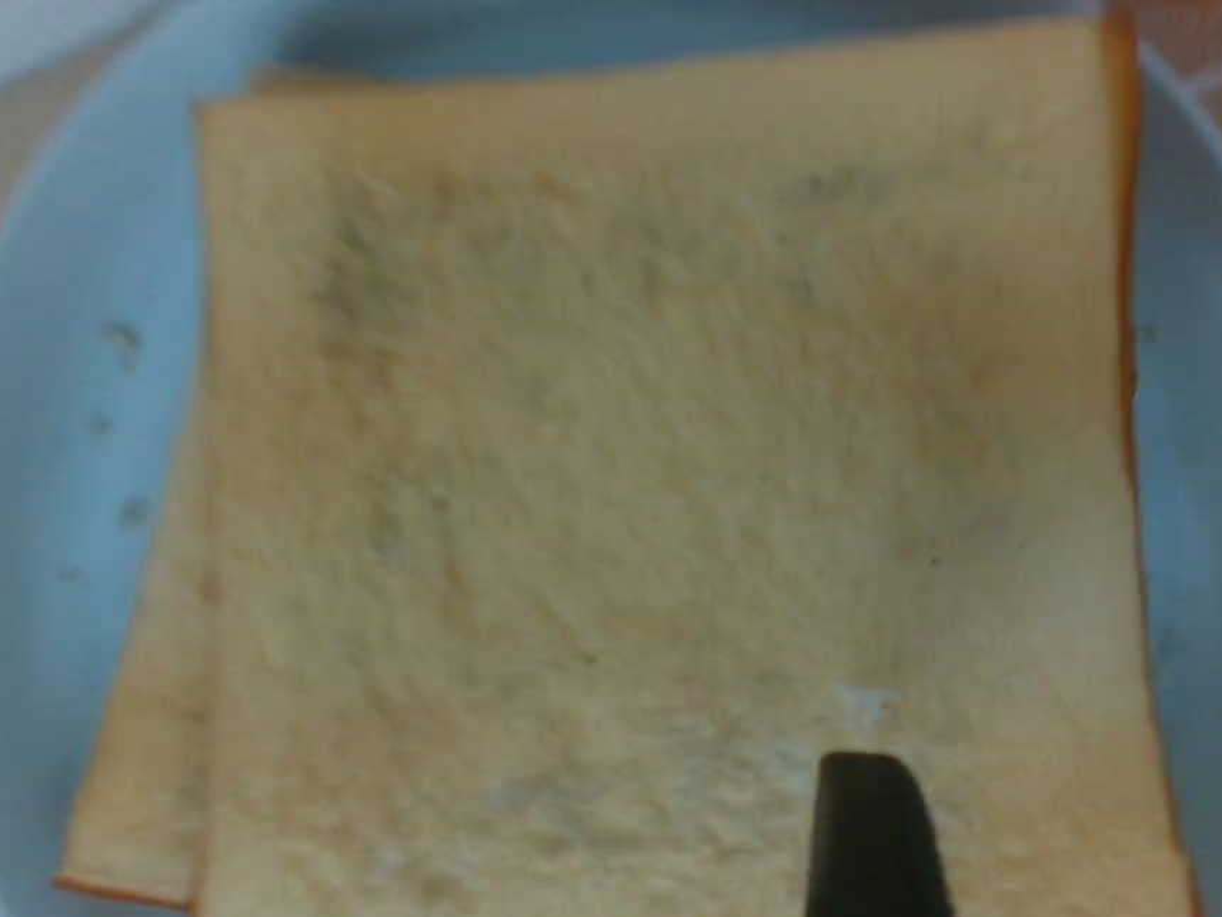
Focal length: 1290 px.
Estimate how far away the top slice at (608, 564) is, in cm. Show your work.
Physical size ~ 12.3 cm
Opposite edges: (141, 603), (1137, 522)
Apparent size = sqrt((1137 - 141)**2 + (603 - 522)**2) = 999 px
Distance = focal length * physical size / apparent size = 1290 * 12.3 / 999 = 15.9 cm
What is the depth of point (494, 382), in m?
0.16
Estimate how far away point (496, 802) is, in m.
0.15
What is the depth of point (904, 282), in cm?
15.5
